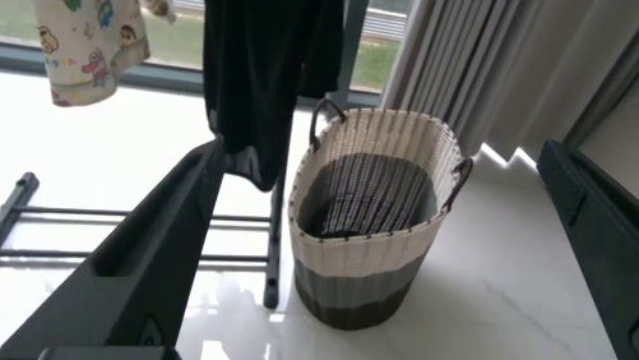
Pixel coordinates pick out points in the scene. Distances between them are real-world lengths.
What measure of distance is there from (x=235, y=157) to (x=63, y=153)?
2.449 feet

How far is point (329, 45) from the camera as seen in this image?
61.7 centimetres

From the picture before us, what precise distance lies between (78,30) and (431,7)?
1.041 meters

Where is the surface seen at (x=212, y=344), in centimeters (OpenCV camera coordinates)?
(-26.2, 40.4, 105.3)

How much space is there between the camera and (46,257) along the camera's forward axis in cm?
113.5

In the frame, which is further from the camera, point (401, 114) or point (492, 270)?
point (492, 270)

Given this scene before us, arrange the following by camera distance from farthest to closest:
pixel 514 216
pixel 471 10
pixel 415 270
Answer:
pixel 514 216 → pixel 471 10 → pixel 415 270

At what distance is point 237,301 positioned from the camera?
3.750 feet

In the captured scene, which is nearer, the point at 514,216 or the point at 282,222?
the point at 282,222

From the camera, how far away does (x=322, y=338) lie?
1.107m

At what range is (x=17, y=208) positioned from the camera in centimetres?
121.0

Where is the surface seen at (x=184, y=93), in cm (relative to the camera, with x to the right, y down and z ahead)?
(-55.0, -35.5, 171.2)

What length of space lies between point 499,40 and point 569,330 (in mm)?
957

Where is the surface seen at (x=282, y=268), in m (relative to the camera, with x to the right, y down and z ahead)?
(-0.106, 0.259, 1.233)

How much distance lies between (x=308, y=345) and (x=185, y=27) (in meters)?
1.252

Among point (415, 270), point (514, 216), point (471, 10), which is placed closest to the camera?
point (415, 270)

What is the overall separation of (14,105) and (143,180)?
592 millimetres

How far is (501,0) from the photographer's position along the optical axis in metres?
1.239

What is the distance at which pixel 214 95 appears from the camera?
870 mm

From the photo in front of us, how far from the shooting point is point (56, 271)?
1113 millimetres

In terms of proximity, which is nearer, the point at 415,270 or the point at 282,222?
the point at 415,270

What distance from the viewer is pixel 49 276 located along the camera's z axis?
1.101 meters

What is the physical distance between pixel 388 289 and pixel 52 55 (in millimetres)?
778
